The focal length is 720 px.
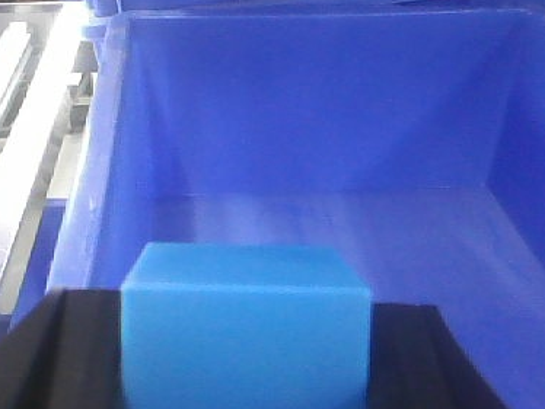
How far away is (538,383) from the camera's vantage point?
498mm

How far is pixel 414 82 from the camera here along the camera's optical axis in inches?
24.26

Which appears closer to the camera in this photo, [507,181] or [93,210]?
[93,210]

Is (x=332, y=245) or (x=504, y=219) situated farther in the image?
(x=504, y=219)

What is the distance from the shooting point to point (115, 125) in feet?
1.34

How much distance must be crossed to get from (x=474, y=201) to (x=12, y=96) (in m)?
0.57

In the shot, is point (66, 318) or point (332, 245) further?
point (332, 245)

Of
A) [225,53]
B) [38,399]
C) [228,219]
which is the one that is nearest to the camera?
[38,399]

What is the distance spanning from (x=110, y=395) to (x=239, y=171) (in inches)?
21.66

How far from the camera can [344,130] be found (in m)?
0.63

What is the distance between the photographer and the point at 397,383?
0.09 metres

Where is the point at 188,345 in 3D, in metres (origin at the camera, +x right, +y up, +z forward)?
(-0.011, -0.019, 0.098)

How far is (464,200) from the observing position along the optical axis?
26.15 inches

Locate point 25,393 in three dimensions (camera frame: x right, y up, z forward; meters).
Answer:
(-0.029, -0.022, 0.084)

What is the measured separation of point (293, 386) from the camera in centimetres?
10.0

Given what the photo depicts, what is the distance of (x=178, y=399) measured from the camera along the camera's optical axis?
100 millimetres

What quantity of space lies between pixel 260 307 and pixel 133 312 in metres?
0.02

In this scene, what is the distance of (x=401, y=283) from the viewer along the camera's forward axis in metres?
0.57

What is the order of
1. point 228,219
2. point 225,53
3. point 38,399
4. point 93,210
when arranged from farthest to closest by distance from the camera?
point 228,219 > point 225,53 > point 93,210 > point 38,399

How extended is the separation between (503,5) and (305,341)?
0.59m

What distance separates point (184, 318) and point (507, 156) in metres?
0.59

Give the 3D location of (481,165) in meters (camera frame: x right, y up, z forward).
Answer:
(0.189, 0.036, 0.666)

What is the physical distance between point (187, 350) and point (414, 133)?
566 millimetres
